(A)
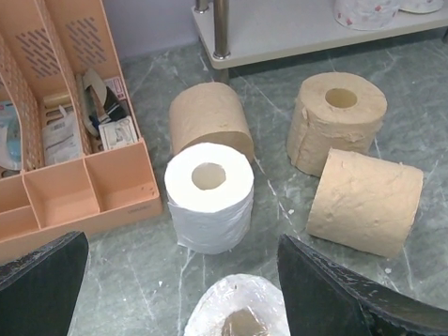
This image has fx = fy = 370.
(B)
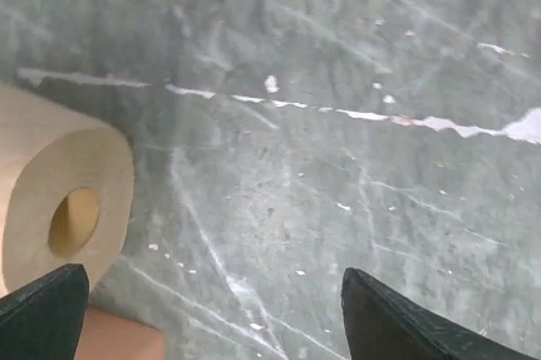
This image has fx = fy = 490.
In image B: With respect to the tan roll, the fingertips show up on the right side of the frame.
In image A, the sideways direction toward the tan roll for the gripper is right.
